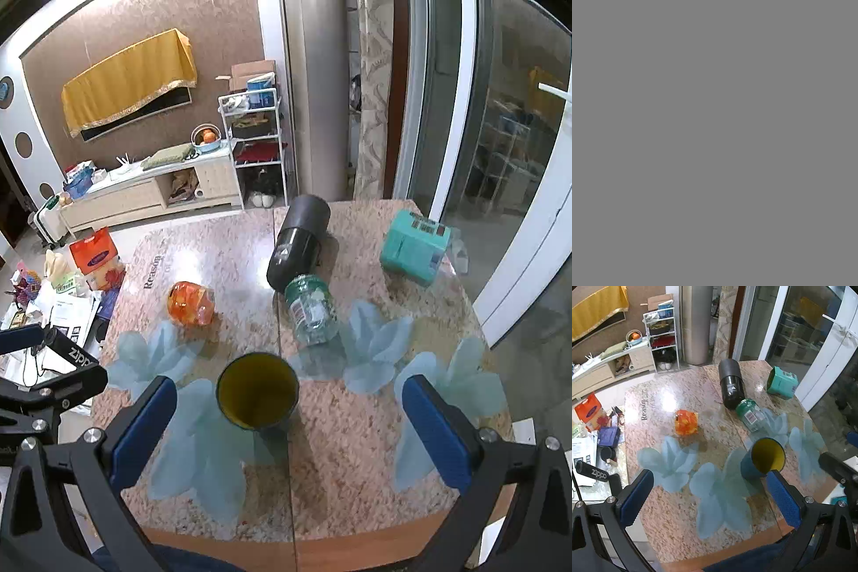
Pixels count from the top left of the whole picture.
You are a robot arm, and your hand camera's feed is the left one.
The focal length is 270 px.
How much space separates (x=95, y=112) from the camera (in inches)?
53.75

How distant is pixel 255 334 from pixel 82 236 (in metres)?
2.553

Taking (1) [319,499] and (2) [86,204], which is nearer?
(1) [319,499]

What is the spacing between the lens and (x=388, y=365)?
337 millimetres

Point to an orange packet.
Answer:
[192, 303]

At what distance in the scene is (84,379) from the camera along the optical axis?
0.365 feet

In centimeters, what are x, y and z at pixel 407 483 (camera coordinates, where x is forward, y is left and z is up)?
(23.5, -14.7, -23.5)

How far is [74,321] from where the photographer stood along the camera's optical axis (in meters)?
0.756

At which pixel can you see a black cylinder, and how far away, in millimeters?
(297, 242), 398 millimeters

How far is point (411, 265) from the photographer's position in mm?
369

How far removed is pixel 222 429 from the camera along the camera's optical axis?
30.5cm

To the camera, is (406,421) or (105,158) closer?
(406,421)

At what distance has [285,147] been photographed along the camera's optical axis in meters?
1.560

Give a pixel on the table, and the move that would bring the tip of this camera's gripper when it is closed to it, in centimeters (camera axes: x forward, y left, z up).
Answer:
[332,462], offset (14.1, -5.1, -16.5)

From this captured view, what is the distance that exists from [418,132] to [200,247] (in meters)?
1.383

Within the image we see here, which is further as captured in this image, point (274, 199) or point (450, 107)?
point (274, 199)

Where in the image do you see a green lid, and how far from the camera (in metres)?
(307, 283), 0.356 metres

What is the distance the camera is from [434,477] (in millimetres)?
233

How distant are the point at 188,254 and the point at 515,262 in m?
0.834

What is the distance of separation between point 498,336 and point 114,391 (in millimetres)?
987

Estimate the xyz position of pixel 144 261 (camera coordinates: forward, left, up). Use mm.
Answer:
(520, 303, 55)

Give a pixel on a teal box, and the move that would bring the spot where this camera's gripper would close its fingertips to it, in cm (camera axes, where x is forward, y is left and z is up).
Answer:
(413, 246), offset (23.1, -18.0, 10.3)
